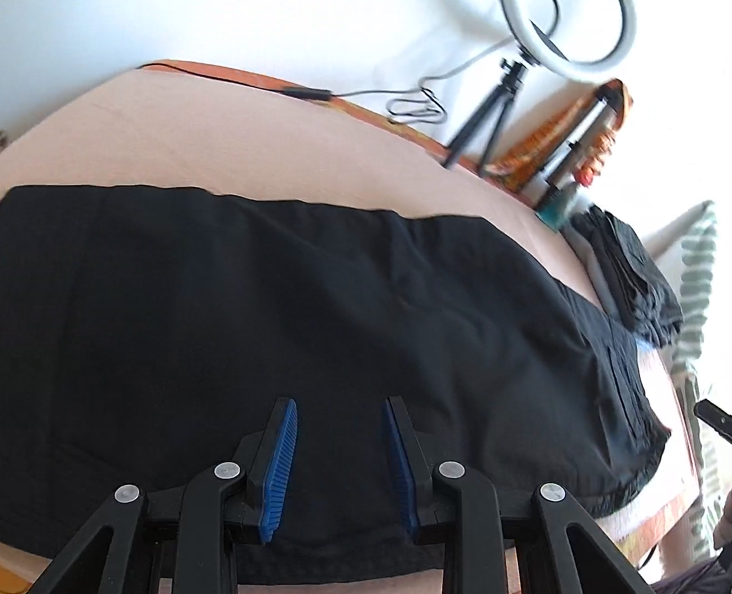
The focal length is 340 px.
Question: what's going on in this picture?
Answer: a gripper with two blue-padded fingers is over a table with dark clothing spread out on it, with a ring light on a small tripod and a folded pile of fabric further back.

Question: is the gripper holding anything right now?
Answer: no, it looks empty

Question: Estimate the distance that separates the spot at pixel (190, 260) and the black pants near (247, 306).
Answer: 0.040m

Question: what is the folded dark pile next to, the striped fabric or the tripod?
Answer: the striped fabric

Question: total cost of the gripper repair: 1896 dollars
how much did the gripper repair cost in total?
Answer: the gripper repair cost 1896 dollars.

